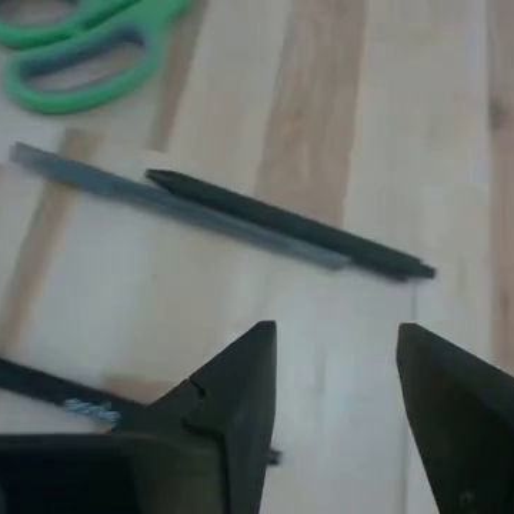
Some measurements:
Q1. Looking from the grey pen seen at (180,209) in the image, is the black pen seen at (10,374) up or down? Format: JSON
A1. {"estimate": "down"}

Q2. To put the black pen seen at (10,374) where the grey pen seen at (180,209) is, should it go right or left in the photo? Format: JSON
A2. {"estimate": "right"}

